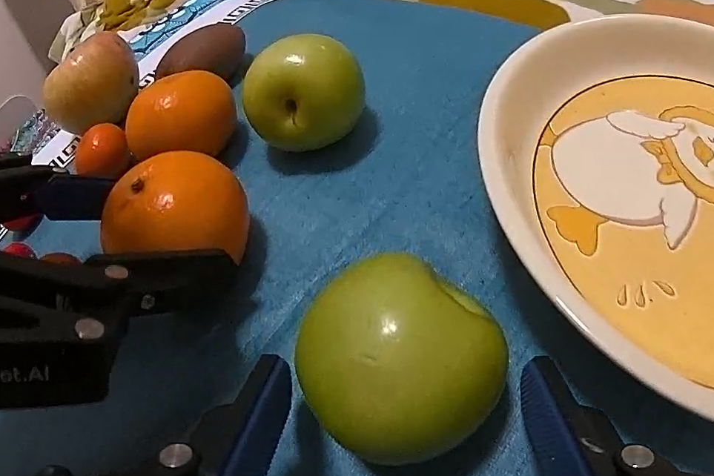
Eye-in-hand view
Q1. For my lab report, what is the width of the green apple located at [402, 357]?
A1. 5.0 centimetres

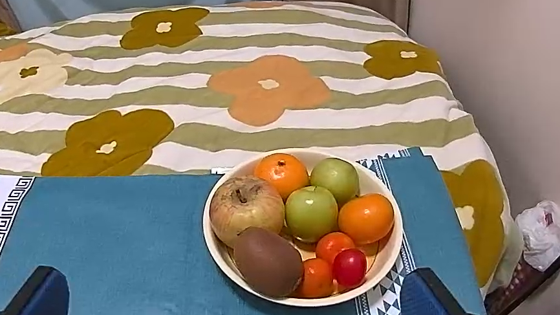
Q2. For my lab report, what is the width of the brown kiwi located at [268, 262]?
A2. 6.5 centimetres

